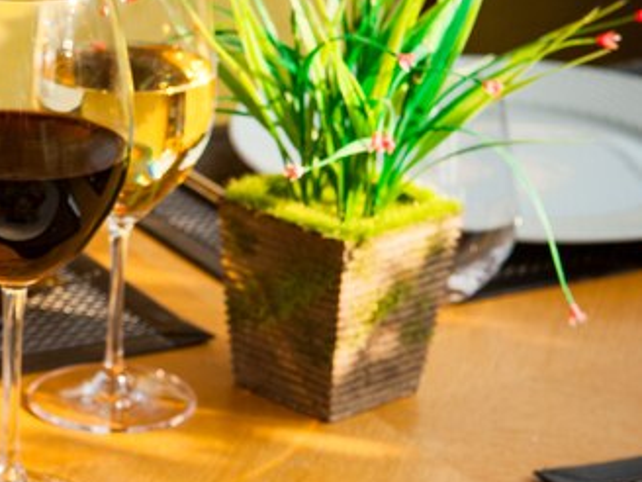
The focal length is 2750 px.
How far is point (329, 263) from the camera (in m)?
1.171
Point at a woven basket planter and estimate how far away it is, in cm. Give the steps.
Location: (331, 310)
Edge pixels: (228, 308), (437, 310)
Apparent size = √((437 − 228)² + (310 − 308)²) = 209 px
Physical size ≈ 9.1 cm
Distance from the camera = focal length × physical size ÷ apparent size = 2750 × 9.1 ÷ 209 = 119.7 cm
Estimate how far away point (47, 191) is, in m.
1.035
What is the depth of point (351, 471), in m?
1.163
